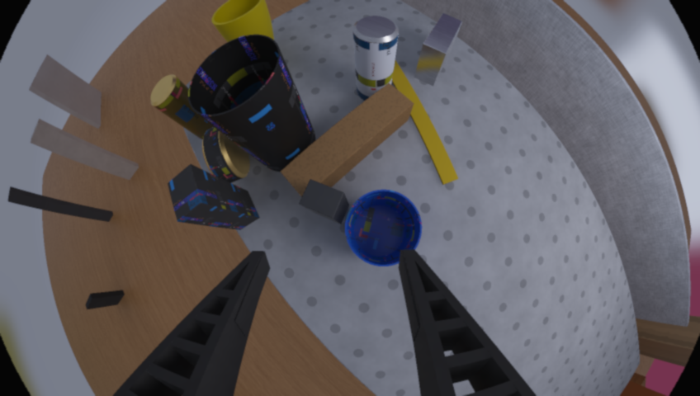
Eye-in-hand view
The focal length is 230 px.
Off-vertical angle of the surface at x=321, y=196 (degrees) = 90 deg
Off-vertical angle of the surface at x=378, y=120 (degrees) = 90 deg
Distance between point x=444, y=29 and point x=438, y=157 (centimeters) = 21 cm
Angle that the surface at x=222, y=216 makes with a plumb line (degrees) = 0 deg
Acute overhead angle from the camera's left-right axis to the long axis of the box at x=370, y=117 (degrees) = 42 deg
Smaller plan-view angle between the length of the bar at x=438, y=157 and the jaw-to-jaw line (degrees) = 72 deg
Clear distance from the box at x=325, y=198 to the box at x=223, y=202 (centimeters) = 8 cm
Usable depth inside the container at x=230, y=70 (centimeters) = 17 cm
